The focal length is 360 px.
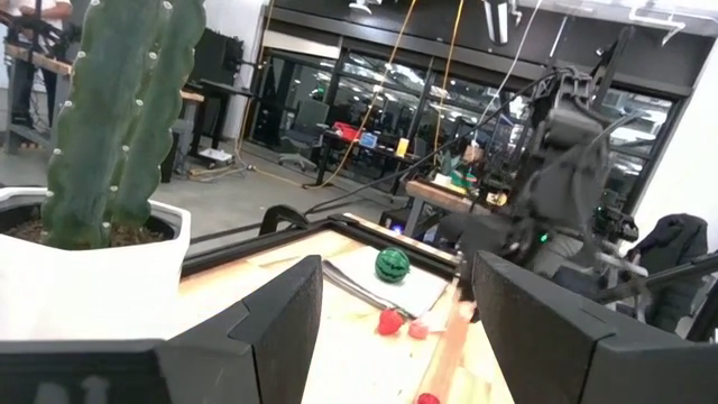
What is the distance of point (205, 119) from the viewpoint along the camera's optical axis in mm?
3920

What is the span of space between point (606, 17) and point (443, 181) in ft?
10.719

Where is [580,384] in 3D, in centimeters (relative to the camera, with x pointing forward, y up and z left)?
(6.1, -3.1, -3.7)

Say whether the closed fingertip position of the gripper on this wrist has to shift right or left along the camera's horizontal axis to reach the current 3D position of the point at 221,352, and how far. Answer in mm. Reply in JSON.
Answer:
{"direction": "left", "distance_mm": 29}

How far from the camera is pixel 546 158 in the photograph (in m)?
0.404

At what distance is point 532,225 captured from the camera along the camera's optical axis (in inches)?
15.05

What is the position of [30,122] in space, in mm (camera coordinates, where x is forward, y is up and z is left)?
(3059, 703, 2822)

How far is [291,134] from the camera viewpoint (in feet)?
16.222

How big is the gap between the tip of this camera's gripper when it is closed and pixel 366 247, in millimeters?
654

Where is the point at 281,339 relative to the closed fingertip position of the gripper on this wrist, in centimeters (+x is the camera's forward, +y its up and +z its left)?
(-4.0, -0.7, 2.6)

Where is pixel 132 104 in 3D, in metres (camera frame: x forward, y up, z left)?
(0.229, 0.064, 0.146)

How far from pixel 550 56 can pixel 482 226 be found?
4.567 metres

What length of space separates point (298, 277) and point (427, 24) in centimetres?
499.6

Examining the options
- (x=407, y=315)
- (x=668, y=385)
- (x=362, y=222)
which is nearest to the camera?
(x=668, y=385)

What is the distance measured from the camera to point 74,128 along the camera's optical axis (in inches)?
8.76

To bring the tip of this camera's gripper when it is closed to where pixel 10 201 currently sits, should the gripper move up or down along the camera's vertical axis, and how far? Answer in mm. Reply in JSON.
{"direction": "up", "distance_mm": 22}

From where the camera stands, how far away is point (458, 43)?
442.1 centimetres

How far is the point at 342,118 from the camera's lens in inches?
192.16

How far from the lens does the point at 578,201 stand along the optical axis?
355mm

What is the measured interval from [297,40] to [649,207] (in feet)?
14.971

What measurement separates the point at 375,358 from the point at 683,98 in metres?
4.933

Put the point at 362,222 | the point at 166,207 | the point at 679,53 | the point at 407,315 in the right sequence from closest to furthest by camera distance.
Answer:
the point at 166,207 → the point at 407,315 → the point at 362,222 → the point at 679,53

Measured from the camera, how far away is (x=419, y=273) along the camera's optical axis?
2.360 feet

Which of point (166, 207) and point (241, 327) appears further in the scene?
point (166, 207)

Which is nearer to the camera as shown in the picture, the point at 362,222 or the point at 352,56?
the point at 362,222

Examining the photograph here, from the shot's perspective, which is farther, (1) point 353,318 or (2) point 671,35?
(2) point 671,35

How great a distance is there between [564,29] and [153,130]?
4.910 meters
